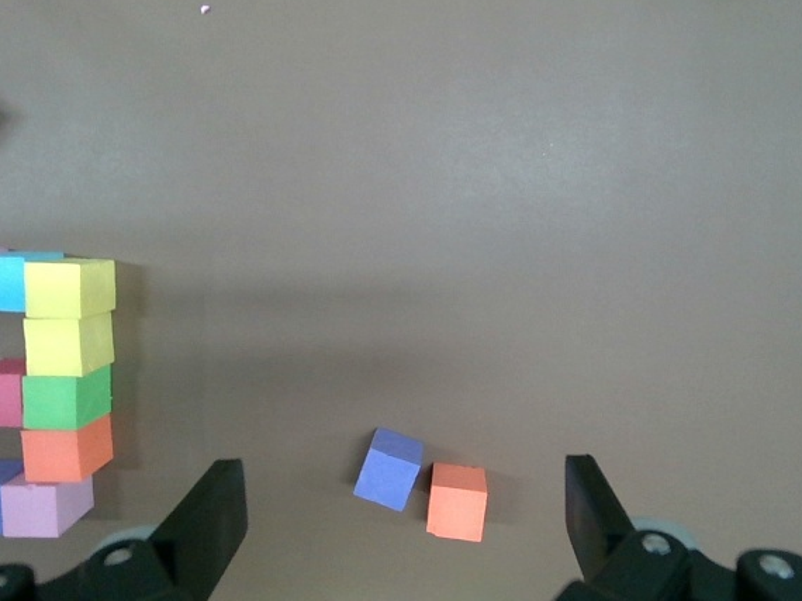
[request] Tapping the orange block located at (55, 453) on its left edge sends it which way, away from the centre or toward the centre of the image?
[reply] toward the centre
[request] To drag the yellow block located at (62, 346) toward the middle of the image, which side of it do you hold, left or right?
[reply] right
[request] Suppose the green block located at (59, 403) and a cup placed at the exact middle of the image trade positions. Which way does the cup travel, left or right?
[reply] left
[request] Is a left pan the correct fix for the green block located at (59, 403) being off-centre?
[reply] yes
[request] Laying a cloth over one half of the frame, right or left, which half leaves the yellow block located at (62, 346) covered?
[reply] left
